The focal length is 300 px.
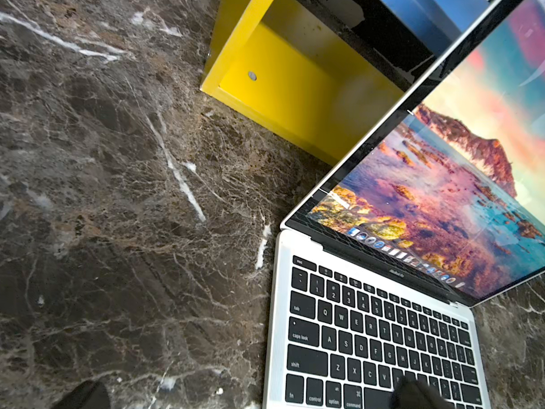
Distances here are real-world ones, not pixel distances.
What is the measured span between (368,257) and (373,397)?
11.2 cm

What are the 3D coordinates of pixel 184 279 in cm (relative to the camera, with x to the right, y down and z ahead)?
(-5.9, 4.7, 19.4)

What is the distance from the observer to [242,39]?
8.89 inches

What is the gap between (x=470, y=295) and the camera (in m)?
0.365

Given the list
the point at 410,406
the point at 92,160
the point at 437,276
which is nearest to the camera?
the point at 410,406

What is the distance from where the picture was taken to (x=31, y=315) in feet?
0.461

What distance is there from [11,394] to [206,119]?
0.206 meters

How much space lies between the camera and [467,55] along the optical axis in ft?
0.591

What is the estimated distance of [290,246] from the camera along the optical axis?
0.252 metres

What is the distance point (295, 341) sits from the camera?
221mm

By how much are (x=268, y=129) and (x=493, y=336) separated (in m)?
0.406

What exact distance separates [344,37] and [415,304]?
1.208 feet

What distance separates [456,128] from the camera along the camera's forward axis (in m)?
0.211

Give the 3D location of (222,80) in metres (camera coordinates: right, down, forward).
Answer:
(-0.044, -0.100, 0.266)

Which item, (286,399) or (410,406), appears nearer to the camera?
(410,406)

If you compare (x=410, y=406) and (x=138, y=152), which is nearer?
(x=410, y=406)

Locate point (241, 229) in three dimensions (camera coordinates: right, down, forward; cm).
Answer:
(-2.5, 1.9, 23.6)

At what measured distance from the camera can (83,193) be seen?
0.176 m

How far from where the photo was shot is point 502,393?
0.385 metres

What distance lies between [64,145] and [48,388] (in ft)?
0.417

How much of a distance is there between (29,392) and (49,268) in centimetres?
5.6

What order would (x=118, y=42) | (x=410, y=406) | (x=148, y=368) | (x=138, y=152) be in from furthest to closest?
(x=118, y=42) > (x=138, y=152) > (x=148, y=368) > (x=410, y=406)

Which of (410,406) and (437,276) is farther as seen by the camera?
(437,276)
